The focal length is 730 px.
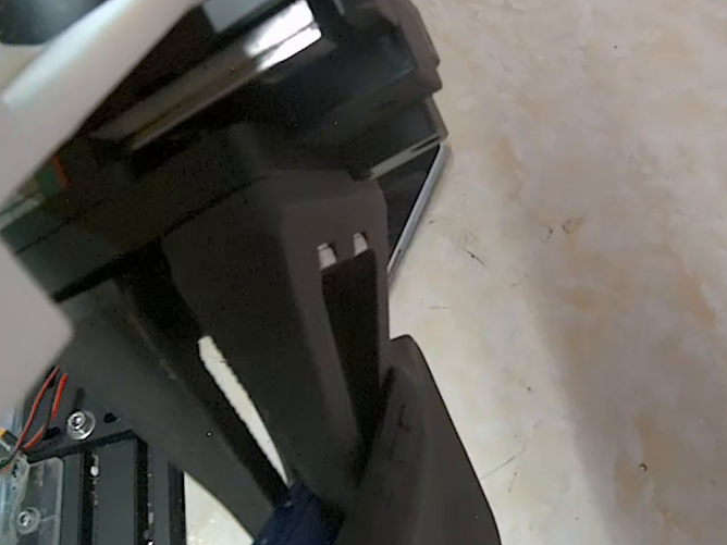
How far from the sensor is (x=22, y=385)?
66mm

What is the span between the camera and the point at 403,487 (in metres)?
0.123

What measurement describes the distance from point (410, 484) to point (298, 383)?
25 millimetres

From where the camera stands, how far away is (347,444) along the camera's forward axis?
12.9cm

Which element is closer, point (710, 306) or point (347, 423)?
point (347, 423)

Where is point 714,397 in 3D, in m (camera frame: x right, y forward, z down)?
(0.179, 0.366, 0.059)

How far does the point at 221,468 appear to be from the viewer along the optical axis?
13.3 cm

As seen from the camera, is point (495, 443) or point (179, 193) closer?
point (179, 193)

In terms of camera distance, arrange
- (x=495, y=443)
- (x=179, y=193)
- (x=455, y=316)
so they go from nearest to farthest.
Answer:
(x=179, y=193) < (x=495, y=443) < (x=455, y=316)

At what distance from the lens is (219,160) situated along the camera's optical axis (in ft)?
0.377

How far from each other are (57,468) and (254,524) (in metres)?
0.305

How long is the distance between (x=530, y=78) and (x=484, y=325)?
192 mm

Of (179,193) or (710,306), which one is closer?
(179,193)

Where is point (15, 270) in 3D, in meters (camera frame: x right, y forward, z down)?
(-0.032, 0.069, 0.000)

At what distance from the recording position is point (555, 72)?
50.9 centimetres

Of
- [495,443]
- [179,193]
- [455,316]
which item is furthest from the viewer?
[455,316]

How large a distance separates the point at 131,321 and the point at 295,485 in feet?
0.132

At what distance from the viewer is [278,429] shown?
0.127 meters

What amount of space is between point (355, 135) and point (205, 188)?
3.9 centimetres

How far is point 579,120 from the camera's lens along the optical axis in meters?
0.482

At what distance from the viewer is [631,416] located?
0.369 meters

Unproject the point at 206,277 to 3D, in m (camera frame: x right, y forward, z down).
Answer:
(-0.025, 0.119, 0.001)

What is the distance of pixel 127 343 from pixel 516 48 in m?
0.461
